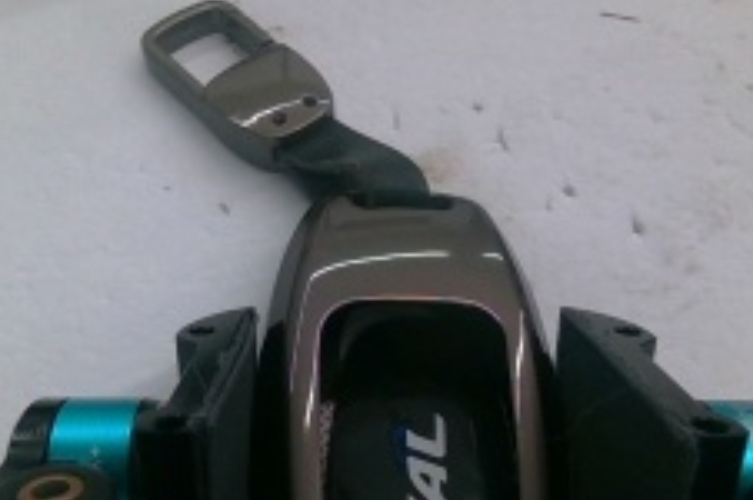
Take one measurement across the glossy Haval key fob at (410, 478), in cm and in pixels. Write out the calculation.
Actual span ≈ 3.6 cm
Edges: (254, 478), (551, 478)
Apparent span = 551 − 254 = 297 px
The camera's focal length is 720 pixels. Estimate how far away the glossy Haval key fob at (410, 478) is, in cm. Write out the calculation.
Distance = focal length × actual span ÷ apparent span = 720 × 3.6 ÷ 297 = 8.7 cm
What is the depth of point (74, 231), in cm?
12.5
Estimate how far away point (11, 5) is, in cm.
15.0
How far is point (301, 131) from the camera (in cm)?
13.1
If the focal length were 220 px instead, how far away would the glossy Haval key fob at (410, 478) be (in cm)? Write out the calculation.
Distance = focal length × actual span ÷ apparent span = 220 × 3.6 ÷ 297 = 2.7 cm
